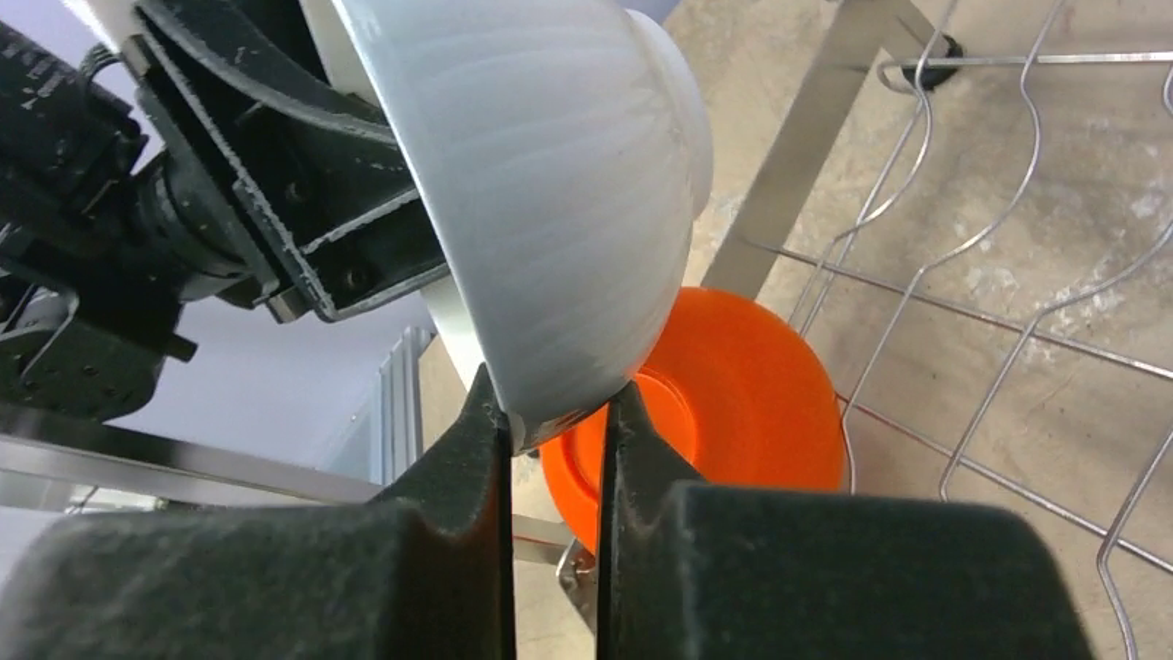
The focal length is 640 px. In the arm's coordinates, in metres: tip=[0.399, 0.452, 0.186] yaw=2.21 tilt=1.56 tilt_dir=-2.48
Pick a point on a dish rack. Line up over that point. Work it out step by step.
Dish rack: pixel (1029, 342)
Spot straight below the gripper: (775, 470)
Error right in the image ≈ 0.060 m
Error up in the image ≈ 0.047 m
Image right, in the arm's axes = (cos(yaw), sin(yaw)) = (cos(2.21), sin(2.21)) = (-0.597, 0.803)
Image up, in the arm's axes = (-sin(yaw), cos(yaw)) = (-0.803, -0.597)
Move = error right × image right + error up × image up = 0.060 × (-0.597, 0.803) + 0.047 × (-0.803, -0.597) = (-0.074, 0.020) m
New position = tip + move = (0.399, 0.452) + (-0.074, 0.020) = (0.325, 0.472) m
Distance to move = √((-0.074)² + 0.020²) = 0.077 m
Lined up before the move (within 0.02 m)? 0.077 ≥ 0.02, so no
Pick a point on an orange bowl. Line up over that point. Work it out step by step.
Orange bowl: pixel (737, 389)
Spot straight below the gripper: (775, 470)
Error right in the image ≈ -0.001 m
Error up in the image ≈ 0.024 m
Image right, in the arm's axes = (cos(yaw), sin(yaw)) = (cos(2.21), sin(2.21)) = (-0.597, 0.803)
Image up, in the arm's axes = (-sin(yaw), cos(yaw)) = (-0.803, -0.597)
Move = error right × image right + error up × image up = -0.001 × (-0.597, 0.803) + 0.024 × (-0.803, -0.597) = (-0.019, -0.015) m
New position = tip + move = (0.399, 0.452) + (-0.019, -0.015) = (0.380, 0.437) m
Distance to move = √((-0.019)² + (-0.015)²) = 0.024 m
Lined up before the move (within 0.02 m)? 0.024 ≥ 0.02, so no
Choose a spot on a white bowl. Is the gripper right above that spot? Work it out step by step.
White bowl: pixel (534, 83)
Spot straight below the gripper: (775, 470)
Error right in the image ≈ 0.056 m (measured parallel to the ground, though from here the point appears left of the landing spot)
Error up in the image ≈ 0.008 m
Image right, in the arm's axes = (cos(yaw), sin(yaw)) = (cos(2.21), sin(2.21)) = (-0.597, 0.803)
Image up, in the arm's axes = (-sin(yaw), cos(yaw)) = (-0.803, -0.597)
Move = error right × image right + error up × image up = 0.056 × (-0.597, 0.803) + 0.008 × (-0.803, -0.597) = (-0.040, 0.040) m
New position = tip + move = (0.399, 0.452) + (-0.040, 0.040) = (0.359, 0.492) m
Distance to move = √((-0.040)² + 0.040²) = 0.057 m
Lined up (within 0.02 m)? 0.057 ≥ 0.02, so no
